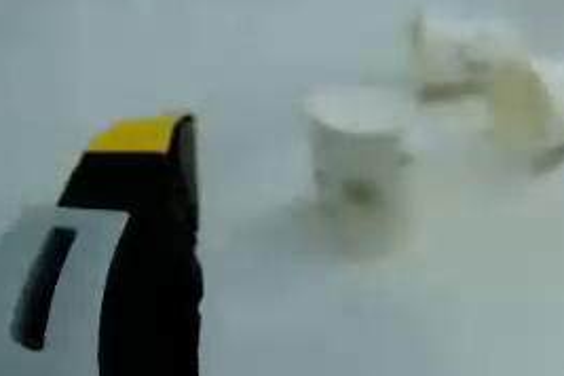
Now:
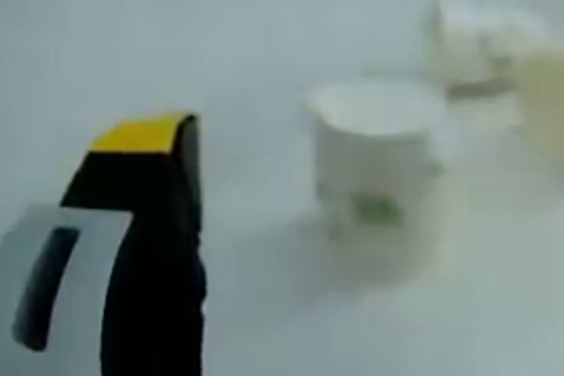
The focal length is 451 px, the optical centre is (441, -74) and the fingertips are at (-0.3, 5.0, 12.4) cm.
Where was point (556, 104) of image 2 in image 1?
[516, 109]
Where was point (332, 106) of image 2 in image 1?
[326, 109]
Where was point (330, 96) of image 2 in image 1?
[323, 100]
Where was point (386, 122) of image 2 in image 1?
[375, 121]
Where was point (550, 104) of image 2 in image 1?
[511, 109]
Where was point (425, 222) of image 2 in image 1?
[405, 210]
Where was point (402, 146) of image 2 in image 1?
[388, 144]
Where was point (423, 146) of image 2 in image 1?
[402, 143]
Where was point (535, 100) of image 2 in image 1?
[500, 105]
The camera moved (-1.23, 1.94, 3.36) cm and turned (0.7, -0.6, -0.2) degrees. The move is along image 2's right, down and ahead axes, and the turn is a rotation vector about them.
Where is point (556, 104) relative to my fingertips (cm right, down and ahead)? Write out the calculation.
Same point in image 1: (516, 109)
Lens distortion: too large to triangulate
Depth ≈ 24.2 cm
Right of the camera ≈ 6.7 cm
Down from the camera ≈ 10.3 cm
Offset = (right, down, depth) − fingertips = (6.7, 10.3, 24.2) − (-0.3, 5.0, 12.4) = (7.0, 5.3, 11.8) cm
Would the fingertips close on that exact spot? no
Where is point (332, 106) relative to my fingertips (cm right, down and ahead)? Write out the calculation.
Same point in image 1: (326, 109)
Lens distortion: too large to triangulate
Depth ≈ 16.2 cm
Right of the camera ≈ -4.2 cm
Down from the camera ≈ 7.0 cm
Offset = (right, down, depth) − fingertips = (-4.2, 7.0, 16.2) − (-0.3, 5.0, 12.4) = (-3.9, 2.0, 3.8) cm
Would the fingertips close on that exact spot? no
